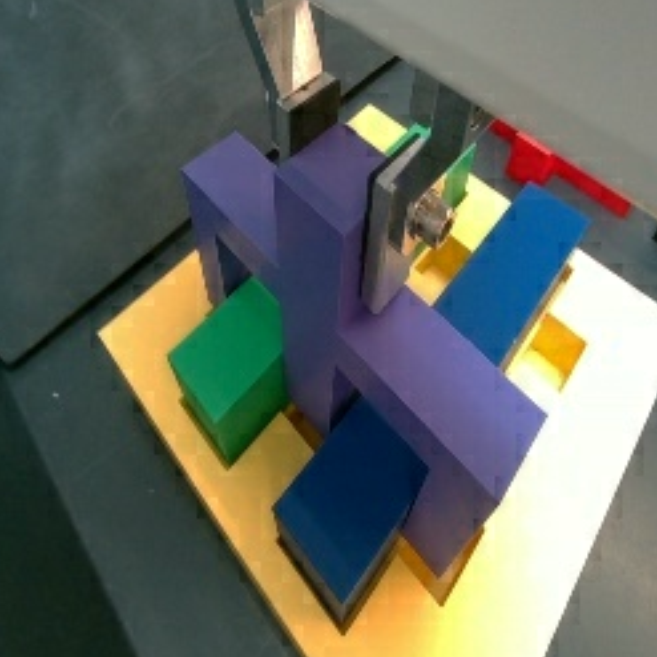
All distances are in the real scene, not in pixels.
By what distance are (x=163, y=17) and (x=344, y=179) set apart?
0.27 m

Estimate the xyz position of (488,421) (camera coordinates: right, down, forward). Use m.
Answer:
(0.050, 0.022, 0.131)

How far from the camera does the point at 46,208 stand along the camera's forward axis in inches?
10.94

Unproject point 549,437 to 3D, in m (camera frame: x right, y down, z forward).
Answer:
(0.105, 0.039, 0.200)

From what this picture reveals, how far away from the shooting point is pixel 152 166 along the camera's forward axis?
315 millimetres

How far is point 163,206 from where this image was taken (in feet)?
1.05

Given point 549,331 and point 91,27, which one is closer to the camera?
point 549,331

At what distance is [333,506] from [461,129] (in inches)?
4.24

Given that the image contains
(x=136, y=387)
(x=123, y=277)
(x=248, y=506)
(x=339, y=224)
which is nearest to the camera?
(x=339, y=224)

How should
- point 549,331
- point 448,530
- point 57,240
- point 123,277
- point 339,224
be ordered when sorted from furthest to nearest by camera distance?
point 123,277 > point 57,240 > point 549,331 > point 448,530 > point 339,224

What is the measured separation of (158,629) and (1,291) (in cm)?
19.5

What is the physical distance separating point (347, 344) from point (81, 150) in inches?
9.96

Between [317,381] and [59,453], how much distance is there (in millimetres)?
183

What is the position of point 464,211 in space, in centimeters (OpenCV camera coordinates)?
(8.7, -5.7, 27.0)

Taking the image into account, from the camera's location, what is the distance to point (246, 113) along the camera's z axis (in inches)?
13.96

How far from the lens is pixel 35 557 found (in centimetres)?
18.1

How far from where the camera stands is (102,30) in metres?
0.29

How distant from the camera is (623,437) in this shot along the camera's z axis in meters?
0.20

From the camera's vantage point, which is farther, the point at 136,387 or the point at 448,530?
the point at 136,387

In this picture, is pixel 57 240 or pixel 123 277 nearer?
pixel 57 240

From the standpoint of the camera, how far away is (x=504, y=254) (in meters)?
0.22

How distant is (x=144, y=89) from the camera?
12.17 inches

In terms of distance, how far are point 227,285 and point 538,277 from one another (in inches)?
6.14
